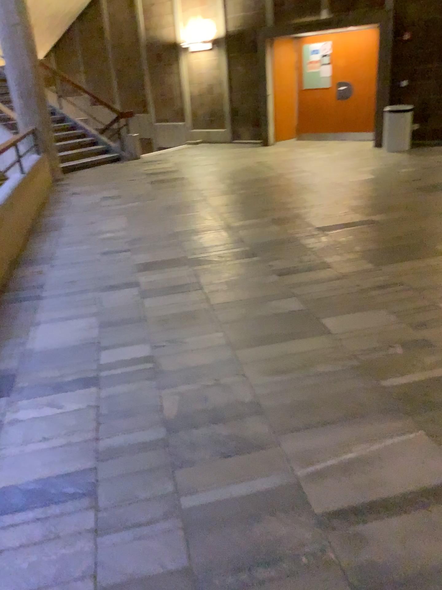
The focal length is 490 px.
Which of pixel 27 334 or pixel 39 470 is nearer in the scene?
pixel 39 470

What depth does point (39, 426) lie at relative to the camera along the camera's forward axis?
2277 millimetres

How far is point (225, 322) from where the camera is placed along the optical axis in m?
3.07

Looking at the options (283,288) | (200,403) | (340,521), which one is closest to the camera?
(340,521)

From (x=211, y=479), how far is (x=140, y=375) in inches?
33.5

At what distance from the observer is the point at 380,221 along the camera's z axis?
4633mm

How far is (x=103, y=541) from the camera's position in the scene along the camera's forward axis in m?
1.67

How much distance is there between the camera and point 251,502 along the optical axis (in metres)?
1.77

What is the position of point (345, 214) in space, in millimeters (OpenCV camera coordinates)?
(1257, -743, 4883)

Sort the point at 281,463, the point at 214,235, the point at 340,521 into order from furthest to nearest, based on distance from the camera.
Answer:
1. the point at 214,235
2. the point at 281,463
3. the point at 340,521

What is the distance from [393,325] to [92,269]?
2.52 meters

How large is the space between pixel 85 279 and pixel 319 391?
235 cm

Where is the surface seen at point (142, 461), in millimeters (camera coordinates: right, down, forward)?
(-319, 711, 2010)

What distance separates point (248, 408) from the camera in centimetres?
228

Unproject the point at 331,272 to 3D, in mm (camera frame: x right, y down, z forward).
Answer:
(844, -126, 3688)

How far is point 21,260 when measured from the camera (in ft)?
14.8

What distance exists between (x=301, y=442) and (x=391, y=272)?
76.9 inches

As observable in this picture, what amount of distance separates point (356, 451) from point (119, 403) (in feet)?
3.70

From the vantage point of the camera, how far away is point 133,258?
437 cm

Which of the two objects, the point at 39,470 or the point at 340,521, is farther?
the point at 39,470

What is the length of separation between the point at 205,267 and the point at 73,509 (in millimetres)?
2436

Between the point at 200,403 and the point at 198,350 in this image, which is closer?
the point at 200,403

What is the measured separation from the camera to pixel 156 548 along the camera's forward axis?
5.34 ft
